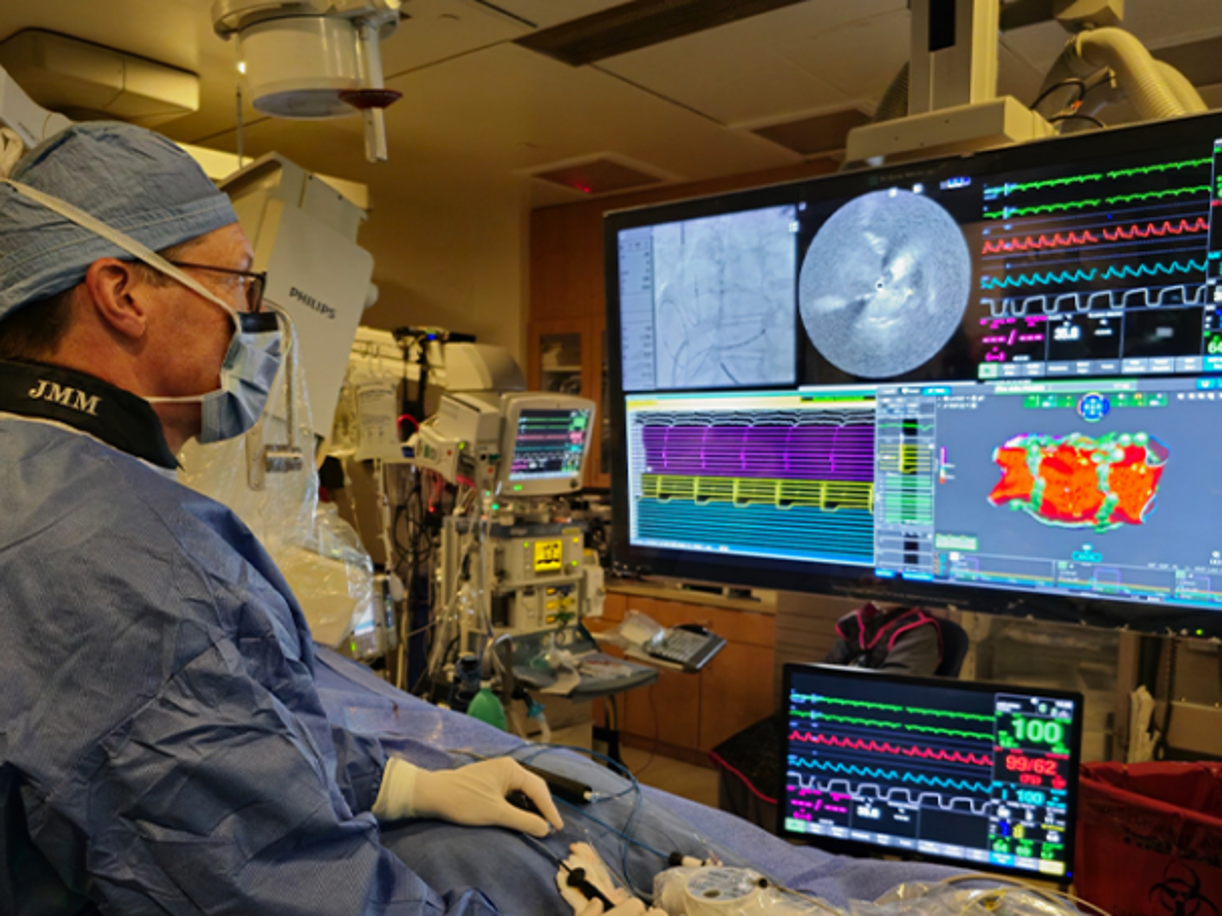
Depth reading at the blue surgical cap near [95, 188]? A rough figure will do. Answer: 1.0 m or so.
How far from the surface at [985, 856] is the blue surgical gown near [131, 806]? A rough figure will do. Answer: Looks like 0.9 m.
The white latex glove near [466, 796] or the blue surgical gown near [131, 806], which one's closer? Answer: The blue surgical gown, I think.
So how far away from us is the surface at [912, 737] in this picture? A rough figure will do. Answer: That's 1.3 m.
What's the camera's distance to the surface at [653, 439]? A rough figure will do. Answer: That's 1.4 m.
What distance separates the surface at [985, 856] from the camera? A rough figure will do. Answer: It's 1.3 m away.
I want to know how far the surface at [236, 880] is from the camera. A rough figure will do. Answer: Estimated at 0.9 m.
